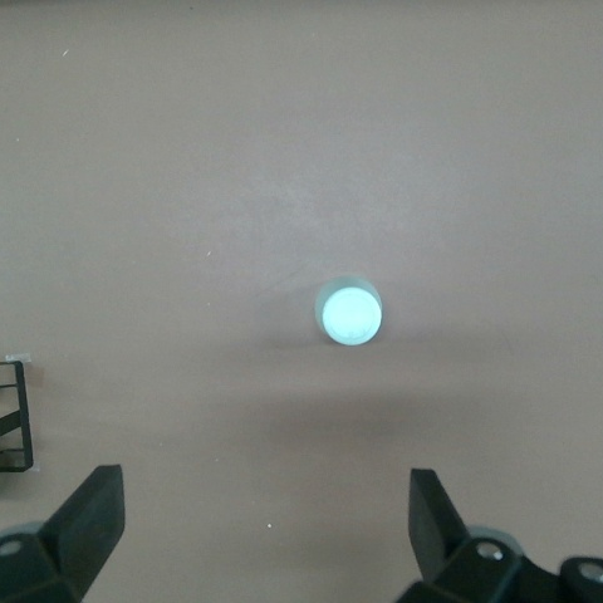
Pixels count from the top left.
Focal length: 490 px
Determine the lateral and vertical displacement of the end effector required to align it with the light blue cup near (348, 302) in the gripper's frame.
Right 0.056 metres, then up 0.027 metres
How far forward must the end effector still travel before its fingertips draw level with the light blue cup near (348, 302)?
0.297 metres
